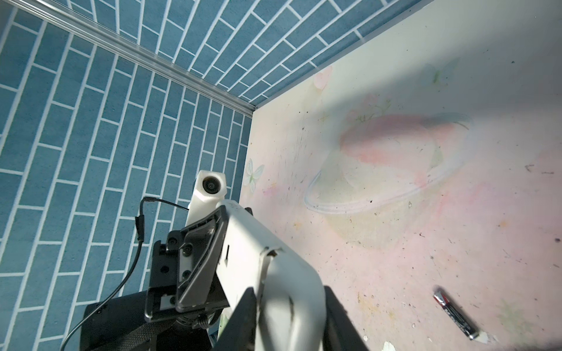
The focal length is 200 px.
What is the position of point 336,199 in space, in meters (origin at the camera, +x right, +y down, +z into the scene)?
(0.091, 0.026, 0.357)

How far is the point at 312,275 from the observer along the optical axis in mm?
85

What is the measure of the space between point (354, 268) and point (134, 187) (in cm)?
56.4

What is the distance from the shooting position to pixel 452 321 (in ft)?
0.696

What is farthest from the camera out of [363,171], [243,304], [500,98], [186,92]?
[186,92]

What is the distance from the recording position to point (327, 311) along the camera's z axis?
7.6 cm

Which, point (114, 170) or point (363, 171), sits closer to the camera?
point (363, 171)

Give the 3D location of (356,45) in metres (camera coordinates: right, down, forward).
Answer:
(0.146, -0.268, 0.408)

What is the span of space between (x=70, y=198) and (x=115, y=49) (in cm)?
35.6

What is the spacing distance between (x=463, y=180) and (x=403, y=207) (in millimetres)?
70

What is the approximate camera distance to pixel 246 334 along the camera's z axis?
0.233 ft

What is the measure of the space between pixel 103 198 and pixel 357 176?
58.9 cm

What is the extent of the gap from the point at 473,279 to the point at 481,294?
0.013 m

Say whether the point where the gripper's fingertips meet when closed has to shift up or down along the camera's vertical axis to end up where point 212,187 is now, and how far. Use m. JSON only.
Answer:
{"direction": "up", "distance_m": 0.046}

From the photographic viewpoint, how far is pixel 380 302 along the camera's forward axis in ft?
0.886

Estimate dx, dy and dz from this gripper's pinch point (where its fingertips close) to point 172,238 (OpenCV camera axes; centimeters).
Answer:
(-10.9, 0.0, 9.8)

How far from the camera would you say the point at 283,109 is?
545 millimetres

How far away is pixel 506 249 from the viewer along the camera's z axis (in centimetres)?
19.3

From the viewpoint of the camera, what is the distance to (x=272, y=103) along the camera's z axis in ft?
1.960

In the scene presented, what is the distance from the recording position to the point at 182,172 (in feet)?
1.967

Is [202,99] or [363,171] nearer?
[363,171]

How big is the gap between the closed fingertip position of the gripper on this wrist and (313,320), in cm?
2.5

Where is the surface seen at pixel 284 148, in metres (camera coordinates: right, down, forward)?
(-0.004, -0.084, 0.508)

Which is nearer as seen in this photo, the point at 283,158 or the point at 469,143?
the point at 469,143

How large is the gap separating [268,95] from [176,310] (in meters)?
0.623

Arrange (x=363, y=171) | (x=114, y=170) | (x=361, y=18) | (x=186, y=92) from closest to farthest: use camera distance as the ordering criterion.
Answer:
(x=363, y=171), (x=361, y=18), (x=114, y=170), (x=186, y=92)

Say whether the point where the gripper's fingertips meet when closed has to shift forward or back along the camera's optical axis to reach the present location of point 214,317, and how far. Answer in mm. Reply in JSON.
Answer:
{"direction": "forward", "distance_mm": 126}
